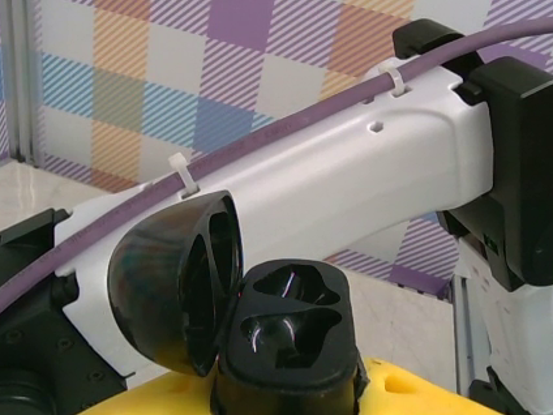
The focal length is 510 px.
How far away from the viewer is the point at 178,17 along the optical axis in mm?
718

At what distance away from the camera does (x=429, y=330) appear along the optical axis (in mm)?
660

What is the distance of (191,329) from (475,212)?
213 millimetres

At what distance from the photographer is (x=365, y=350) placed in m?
0.607

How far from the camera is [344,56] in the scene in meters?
0.682

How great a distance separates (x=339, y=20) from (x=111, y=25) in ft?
1.108

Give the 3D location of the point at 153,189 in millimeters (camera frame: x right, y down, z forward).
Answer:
(-49, -7, 204)

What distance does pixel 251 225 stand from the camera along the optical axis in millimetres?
199

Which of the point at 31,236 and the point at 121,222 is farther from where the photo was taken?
the point at 31,236

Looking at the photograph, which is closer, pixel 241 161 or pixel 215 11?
pixel 241 161

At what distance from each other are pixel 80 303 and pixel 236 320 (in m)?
0.127

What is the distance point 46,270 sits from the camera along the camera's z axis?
0.614 ft

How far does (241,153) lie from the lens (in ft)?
0.691

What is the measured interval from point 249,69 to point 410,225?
12.89 inches

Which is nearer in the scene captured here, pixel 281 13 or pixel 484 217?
pixel 484 217

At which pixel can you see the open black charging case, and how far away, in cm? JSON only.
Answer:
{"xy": [290, 342], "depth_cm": 7.9}

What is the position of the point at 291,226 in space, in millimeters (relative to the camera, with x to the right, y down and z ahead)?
(6, 8, 206)

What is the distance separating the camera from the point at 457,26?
629mm
